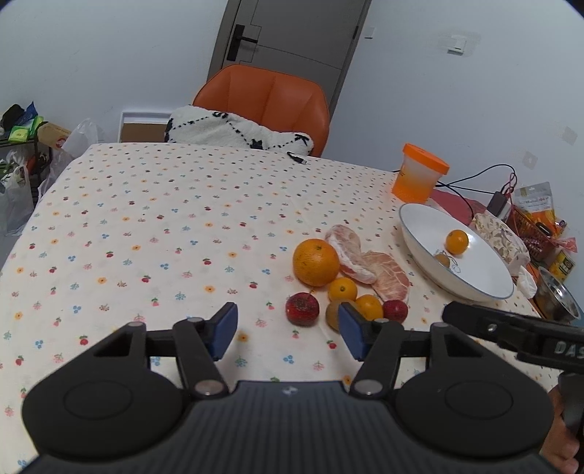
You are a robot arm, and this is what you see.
To bring the orange-lidded cup to the middle of the view, should the viewport pan left or right?
Right.
Pushing it toward the image centre, which direction does the patterned tissue box seen at [499, 237] go: left or right?
Left.
Tap the orange-lidded cup on its left side, camera view. Does the orange-lidded cup end up farther or closer, relative to the dark red fruit seen at [302, 309]?
Farther.
In a camera frame with z pointing forward, is the z-offset from the dark red fruit seen at [302, 309] to the orange-lidded cup positive or negative?
Positive.
If a second camera were placed far out along the first camera's view direction, facing back at it, which object would it see as closer, the dark red fruit seen at [302, 309] or the orange-lidded cup?
The orange-lidded cup.
